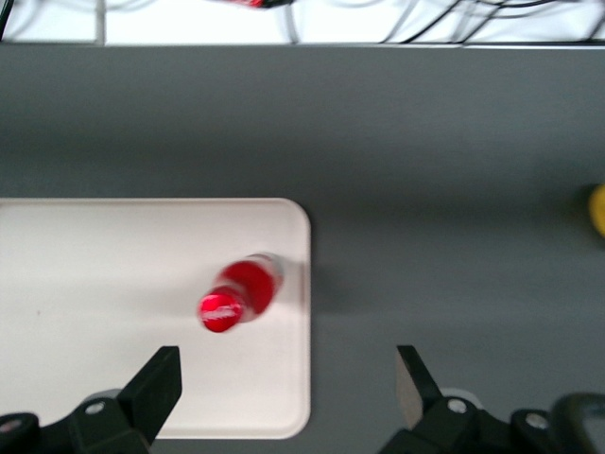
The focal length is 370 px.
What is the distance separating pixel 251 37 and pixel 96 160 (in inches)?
8.85

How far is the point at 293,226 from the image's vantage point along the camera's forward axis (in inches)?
16.06

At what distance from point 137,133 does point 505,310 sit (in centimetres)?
46.3

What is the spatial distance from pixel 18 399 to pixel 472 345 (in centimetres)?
51.4

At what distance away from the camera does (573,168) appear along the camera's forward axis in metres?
0.414

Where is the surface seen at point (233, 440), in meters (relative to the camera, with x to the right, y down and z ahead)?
(-0.083, 0.240, 0.407)

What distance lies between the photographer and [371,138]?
0.412m

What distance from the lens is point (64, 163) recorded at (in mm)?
409

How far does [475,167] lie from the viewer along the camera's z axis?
1.355 ft

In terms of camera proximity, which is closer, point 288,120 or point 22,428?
point 22,428

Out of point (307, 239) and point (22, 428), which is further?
point (307, 239)

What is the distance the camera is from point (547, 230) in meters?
0.413

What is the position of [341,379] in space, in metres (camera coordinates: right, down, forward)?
(0.039, 0.172, 0.409)

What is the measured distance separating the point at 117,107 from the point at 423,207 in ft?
1.196

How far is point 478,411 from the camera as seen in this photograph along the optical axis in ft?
0.302

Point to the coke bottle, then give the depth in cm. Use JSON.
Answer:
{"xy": [236, 293], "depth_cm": 26.0}

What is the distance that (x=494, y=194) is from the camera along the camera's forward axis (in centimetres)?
41.3
